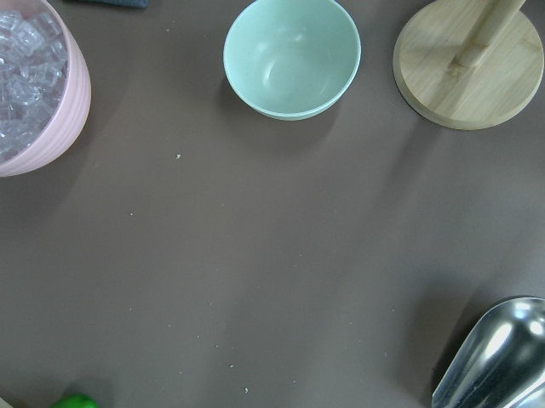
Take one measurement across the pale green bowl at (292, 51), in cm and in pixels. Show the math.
True size ≈ 13.2 cm
Edge pixels: (224, 60), (359, 60)
Apparent size = 359 - 224 = 135 px
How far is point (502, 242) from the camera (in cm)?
38.8
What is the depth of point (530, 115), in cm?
40.4
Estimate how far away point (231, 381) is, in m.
0.397
